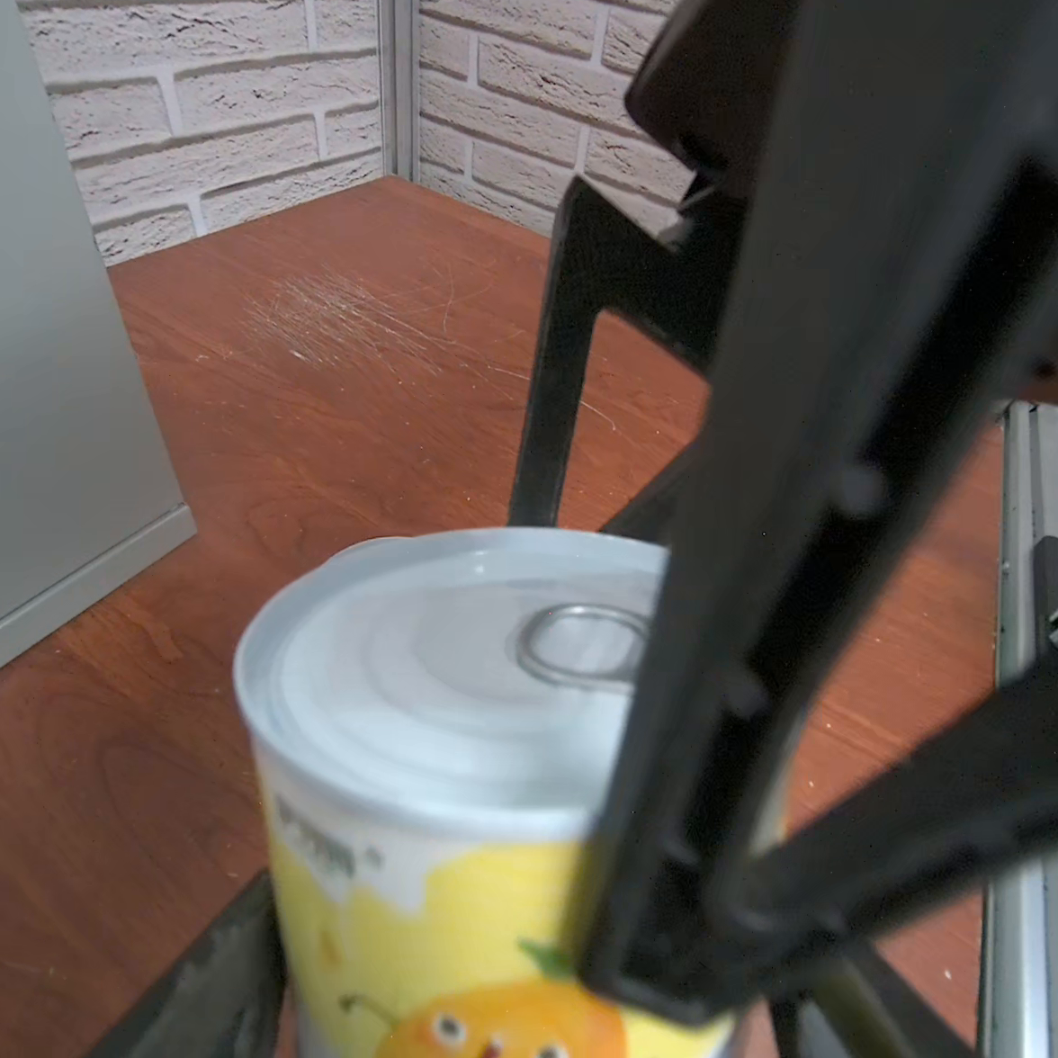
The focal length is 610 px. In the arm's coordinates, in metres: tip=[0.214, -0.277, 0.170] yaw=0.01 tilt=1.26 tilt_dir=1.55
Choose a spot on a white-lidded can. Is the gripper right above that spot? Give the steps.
White-lidded can: pixel (443, 871)
Spot straight below the gripper: below the image
Error right in the image ~ -0.012 m
Error up in the image ~ -0.012 m (measured in the arm's xy plane; from this camera angle, the point appears above the landing spot)
Image right, in the arm's axes = (cos(yaw), sin(yaw)) = (cos(0.01), sin(0.01)) = (1.000, 0.010)
Image up, in the arm's axes = (-sin(yaw), cos(yaw)) = (-0.010, 1.000)
Move = error right * image right + error up * image up = -0.012 * (1.000, 0.010) + (-0.012) * (-0.010, 1.000) = (-0.012, -0.012) m
Target = tip + move = (0.214, -0.277) + (-0.012, -0.012) = (0.202, -0.289) m
Distance to move = sqrt((-0.012)**2 + (-0.012)**2) = 0.017 m
Lined up (within 0.02 m)? 0.017 < 0.02, so yes
